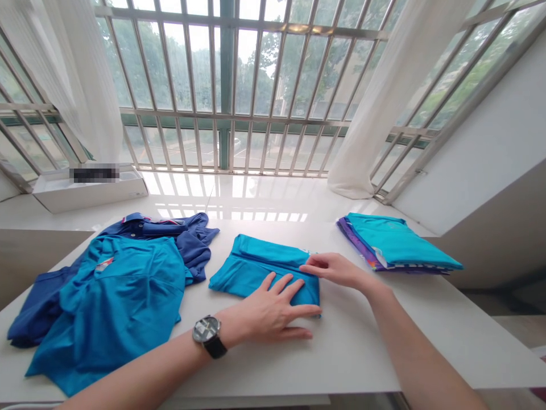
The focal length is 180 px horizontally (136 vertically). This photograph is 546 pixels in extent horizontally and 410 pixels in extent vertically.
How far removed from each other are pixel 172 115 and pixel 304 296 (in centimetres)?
113.7

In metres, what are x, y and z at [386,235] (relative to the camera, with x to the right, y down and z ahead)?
(0.287, 0.105, 0.509)

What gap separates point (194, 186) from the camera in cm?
121.3

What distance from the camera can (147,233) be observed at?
0.437m

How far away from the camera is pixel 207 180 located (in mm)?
1172

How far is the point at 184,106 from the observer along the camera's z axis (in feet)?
2.739

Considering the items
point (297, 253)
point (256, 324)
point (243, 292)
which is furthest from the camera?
point (297, 253)

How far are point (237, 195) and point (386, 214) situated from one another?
0.910 m

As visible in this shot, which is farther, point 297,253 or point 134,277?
point 297,253

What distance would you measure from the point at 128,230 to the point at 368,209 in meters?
1.135

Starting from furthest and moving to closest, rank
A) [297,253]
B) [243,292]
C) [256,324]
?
[297,253] > [243,292] > [256,324]

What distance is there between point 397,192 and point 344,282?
2.680 feet

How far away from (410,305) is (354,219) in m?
0.274

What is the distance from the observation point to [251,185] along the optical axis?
124.7cm

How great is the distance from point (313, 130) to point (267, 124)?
0.871 ft

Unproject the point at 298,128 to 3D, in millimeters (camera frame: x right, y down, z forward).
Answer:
(135, -565, 1016)

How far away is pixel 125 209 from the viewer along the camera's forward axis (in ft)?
2.366

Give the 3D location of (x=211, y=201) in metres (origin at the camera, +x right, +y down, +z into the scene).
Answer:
(-0.509, -0.035, 1.374)

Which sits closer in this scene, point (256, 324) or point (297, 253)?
point (256, 324)

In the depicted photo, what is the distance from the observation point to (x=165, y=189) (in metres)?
1.203

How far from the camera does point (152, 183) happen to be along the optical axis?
3.725 feet

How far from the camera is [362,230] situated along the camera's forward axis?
0.529 m
